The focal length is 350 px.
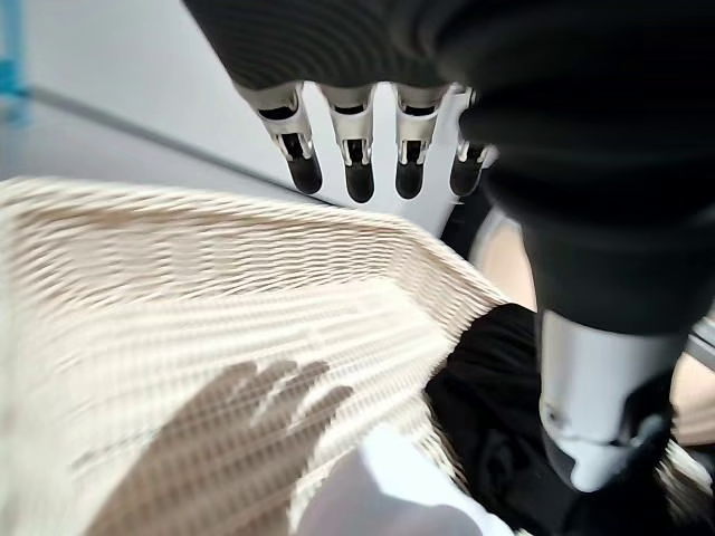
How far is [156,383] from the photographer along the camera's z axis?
0.578ft

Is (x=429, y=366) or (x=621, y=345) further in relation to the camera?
(x=429, y=366)

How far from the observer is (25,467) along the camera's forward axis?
0.12 metres

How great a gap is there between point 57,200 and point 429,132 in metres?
0.17

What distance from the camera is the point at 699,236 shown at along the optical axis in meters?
0.05

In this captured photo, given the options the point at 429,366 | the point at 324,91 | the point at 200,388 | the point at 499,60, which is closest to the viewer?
the point at 499,60

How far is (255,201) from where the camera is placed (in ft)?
0.76

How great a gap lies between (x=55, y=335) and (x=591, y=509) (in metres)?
0.28

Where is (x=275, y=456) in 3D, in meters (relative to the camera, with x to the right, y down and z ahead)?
(-0.045, 0.084, 0.177)

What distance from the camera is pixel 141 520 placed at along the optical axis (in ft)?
0.44

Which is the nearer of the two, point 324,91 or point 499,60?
point 499,60

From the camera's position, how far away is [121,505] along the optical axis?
136 mm

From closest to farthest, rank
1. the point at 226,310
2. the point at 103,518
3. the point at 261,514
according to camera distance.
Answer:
1. the point at 103,518
2. the point at 261,514
3. the point at 226,310

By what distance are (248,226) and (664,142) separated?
0.22m

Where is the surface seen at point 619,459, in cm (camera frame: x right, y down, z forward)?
(5.8, 3.9, 8.1)

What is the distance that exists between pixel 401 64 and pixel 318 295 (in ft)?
0.76

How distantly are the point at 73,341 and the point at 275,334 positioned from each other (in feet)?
0.34

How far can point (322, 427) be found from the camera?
0.20m

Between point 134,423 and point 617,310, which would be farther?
point 134,423

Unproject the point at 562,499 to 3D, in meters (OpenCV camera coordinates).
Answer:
(0.101, 0.109, 0.181)

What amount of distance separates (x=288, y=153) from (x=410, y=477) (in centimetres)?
13.8

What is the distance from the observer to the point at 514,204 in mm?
62

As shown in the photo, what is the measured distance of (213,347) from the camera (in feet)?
0.68
